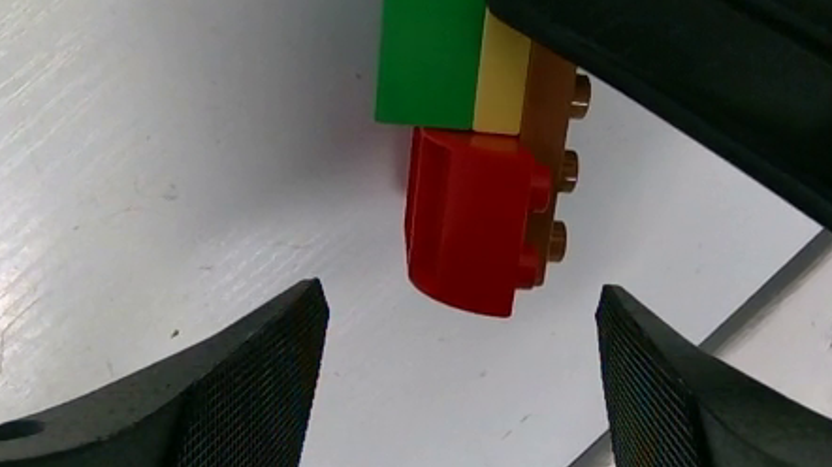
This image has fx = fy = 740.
- depth of the red lego at (475,193): 5 inches.
- the green brick at (433,23) separation from fingertips: 2 inches.
